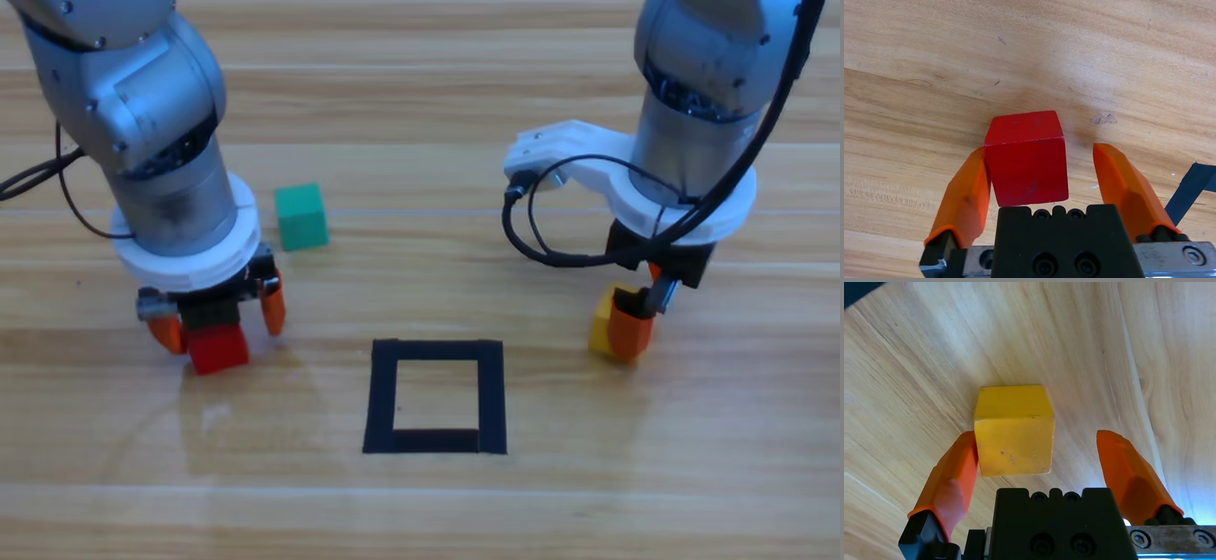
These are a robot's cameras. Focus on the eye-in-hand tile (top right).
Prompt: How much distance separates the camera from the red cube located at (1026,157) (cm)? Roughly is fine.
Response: 11

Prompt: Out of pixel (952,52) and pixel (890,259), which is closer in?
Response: pixel (952,52)

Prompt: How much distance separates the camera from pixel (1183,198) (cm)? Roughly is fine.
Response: 18

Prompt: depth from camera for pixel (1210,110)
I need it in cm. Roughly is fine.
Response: 15

